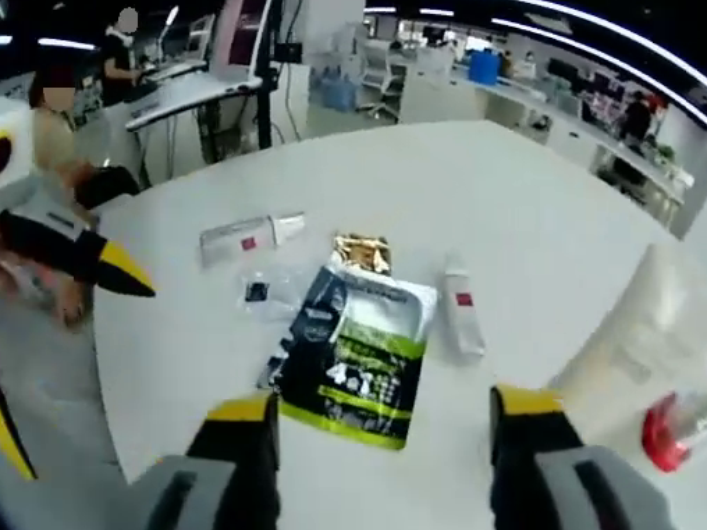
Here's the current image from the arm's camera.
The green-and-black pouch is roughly 11.2 cm across.
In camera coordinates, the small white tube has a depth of 22.6 cm.
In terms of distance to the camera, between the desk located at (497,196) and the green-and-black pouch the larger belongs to the desk.
